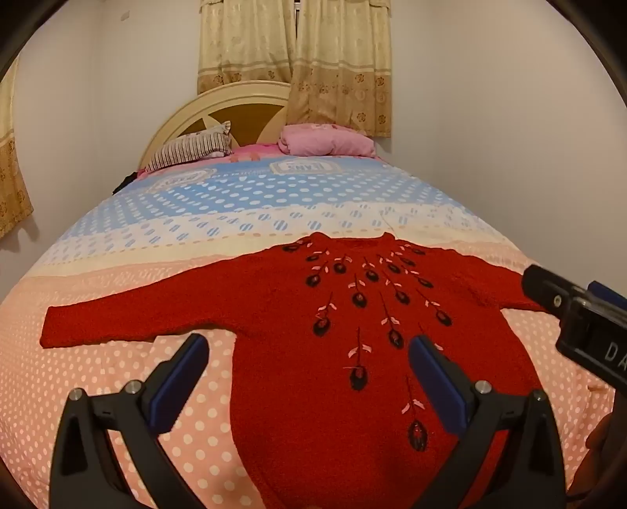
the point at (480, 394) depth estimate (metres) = 0.055
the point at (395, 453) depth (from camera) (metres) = 0.133
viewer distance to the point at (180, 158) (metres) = 1.184
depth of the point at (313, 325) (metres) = 0.248
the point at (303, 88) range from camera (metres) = 1.260
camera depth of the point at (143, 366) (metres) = 0.197
